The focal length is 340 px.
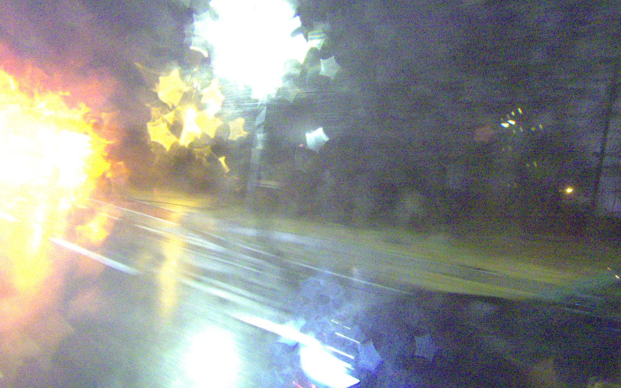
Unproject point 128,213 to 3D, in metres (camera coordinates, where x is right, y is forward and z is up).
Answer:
(-7.67, 14.54, -0.80)

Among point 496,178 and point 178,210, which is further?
point 178,210

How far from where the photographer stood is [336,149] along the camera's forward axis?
938 inches

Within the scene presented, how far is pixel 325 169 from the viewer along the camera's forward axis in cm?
2446

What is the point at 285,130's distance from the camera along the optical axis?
1053cm

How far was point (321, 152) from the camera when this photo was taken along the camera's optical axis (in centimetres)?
2338

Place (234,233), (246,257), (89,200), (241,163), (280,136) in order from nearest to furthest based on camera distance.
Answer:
1. (246,257)
2. (280,136)
3. (234,233)
4. (89,200)
5. (241,163)

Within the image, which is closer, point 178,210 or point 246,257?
point 246,257

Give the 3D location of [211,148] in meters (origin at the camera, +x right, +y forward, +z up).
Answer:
(-15.44, 53.75, 6.81)

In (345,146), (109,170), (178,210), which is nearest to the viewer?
(178,210)

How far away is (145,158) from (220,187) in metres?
10.2

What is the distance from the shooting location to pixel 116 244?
25.5ft

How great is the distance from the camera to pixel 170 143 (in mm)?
50526

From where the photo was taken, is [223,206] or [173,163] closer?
[223,206]

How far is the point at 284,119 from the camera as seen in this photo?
10072 mm

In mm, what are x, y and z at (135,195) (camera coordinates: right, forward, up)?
(-12540, 24770, -114)

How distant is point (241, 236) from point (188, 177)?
36.4m

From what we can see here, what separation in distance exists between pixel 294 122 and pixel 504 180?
12.1 m

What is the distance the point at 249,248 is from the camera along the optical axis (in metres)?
9.42

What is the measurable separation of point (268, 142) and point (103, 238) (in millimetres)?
5120

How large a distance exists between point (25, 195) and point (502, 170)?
23030mm

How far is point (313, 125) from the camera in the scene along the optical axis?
10939 millimetres

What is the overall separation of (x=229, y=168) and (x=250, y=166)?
3622 millimetres
